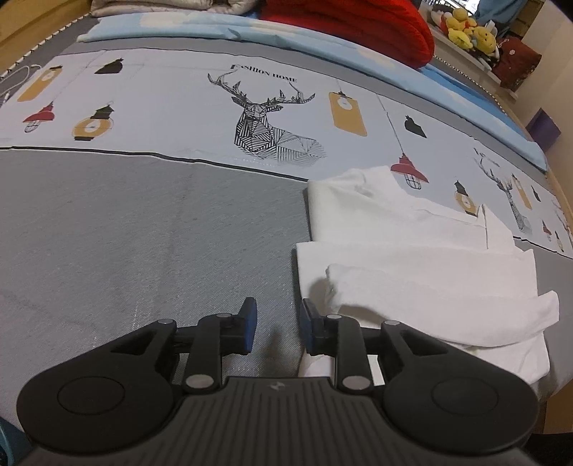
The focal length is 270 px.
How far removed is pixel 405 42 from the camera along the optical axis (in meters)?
0.60

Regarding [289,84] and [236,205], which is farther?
[289,84]

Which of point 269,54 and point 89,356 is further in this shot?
point 269,54

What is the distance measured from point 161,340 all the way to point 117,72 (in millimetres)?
507

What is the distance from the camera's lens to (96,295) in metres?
0.20

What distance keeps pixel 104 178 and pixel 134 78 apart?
236 millimetres

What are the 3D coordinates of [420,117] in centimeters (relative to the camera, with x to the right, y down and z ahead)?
(33.2, -28.8, 51.9)

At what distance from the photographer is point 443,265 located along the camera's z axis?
0.982 feet

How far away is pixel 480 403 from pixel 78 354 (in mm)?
269

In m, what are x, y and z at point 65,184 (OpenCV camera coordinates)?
(-0.256, -0.065, 0.235)

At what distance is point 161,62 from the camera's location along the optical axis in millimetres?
386

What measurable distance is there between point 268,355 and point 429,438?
0.19 meters

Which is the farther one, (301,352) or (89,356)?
(301,352)

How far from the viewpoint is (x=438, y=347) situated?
0.234ft

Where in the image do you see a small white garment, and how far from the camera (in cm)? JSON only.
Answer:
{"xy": [411, 258], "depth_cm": 28.7}

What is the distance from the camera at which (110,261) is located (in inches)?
8.48

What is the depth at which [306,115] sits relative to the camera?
1.274ft

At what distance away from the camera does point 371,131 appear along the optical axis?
41.7cm
